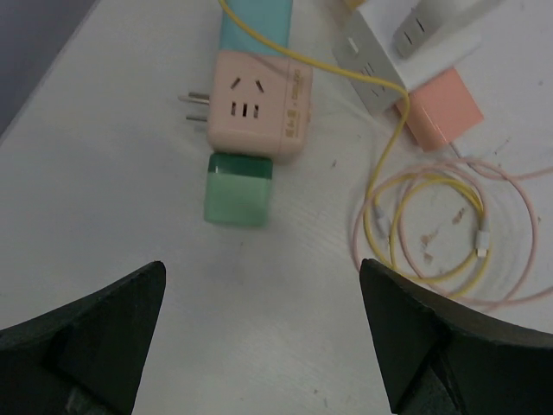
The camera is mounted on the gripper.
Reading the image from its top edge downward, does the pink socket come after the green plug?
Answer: no
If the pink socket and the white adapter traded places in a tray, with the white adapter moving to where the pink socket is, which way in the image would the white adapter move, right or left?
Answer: left
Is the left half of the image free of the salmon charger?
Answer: yes
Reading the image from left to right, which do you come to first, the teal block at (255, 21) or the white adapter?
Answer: the teal block
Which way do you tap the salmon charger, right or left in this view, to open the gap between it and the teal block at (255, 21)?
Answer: right
